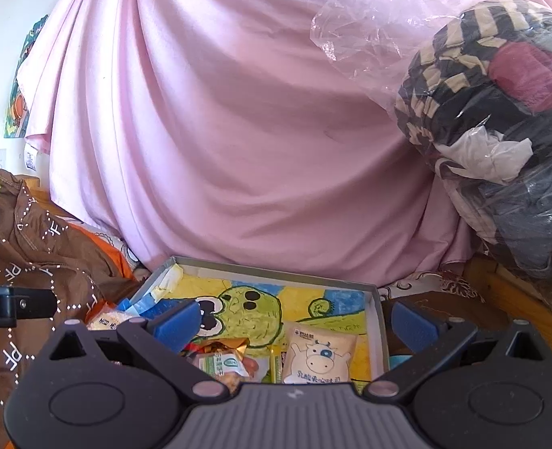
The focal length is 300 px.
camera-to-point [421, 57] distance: 29.1 centimetres.
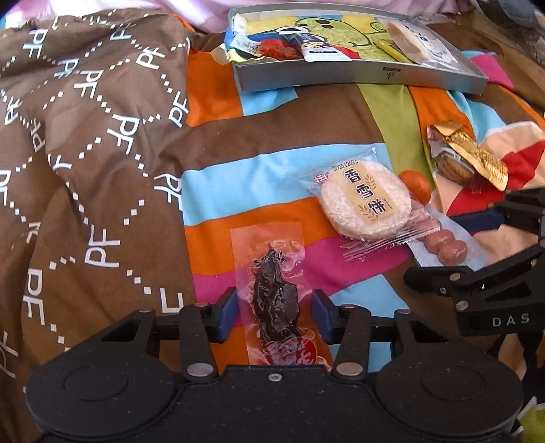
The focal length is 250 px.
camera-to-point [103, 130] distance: 15.9 centimetres.
